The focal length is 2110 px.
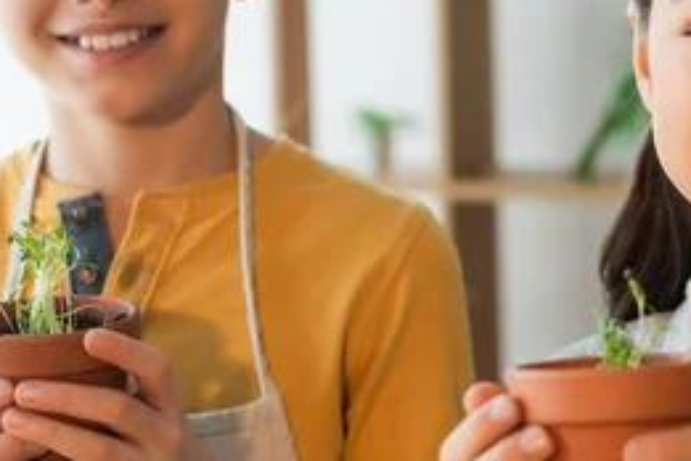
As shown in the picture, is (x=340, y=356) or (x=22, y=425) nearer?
(x=22, y=425)

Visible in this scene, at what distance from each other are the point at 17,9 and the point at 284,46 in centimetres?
285

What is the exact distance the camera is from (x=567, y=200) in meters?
4.67

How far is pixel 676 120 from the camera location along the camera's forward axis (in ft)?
4.79

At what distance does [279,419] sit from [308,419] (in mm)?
26

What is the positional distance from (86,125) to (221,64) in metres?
0.13

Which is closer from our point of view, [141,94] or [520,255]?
[141,94]

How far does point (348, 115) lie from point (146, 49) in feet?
10.8

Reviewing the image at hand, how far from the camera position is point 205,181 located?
5.91 ft

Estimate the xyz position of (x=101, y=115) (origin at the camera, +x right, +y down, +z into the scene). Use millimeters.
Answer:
(-198, -94, 1736)

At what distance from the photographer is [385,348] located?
5.68 ft

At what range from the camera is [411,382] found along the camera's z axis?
1727 mm

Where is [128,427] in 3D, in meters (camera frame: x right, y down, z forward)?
(-0.15, 0.14, 1.47)

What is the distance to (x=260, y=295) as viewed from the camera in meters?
1.76

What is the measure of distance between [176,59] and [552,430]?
0.62m

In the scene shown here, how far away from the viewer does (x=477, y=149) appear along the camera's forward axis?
4617 millimetres

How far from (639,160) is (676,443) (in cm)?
56

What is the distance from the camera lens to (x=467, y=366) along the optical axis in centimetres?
179

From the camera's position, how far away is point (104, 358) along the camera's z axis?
1.46m

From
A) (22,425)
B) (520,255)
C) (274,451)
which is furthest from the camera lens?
(520,255)

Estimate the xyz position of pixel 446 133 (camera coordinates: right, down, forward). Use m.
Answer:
(0.21, -0.21, 4.49)

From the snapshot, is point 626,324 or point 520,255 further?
point 520,255

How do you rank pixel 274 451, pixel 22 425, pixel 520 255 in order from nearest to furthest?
pixel 22 425
pixel 274 451
pixel 520 255
